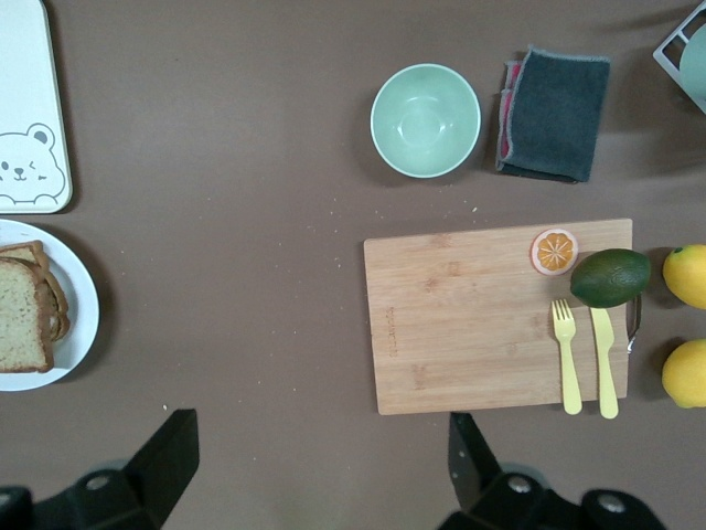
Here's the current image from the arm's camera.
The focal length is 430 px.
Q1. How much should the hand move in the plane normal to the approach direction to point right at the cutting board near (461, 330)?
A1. Right 15.0 cm, then down 6.7 cm.

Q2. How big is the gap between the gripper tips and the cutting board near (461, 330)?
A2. 41.2 cm.

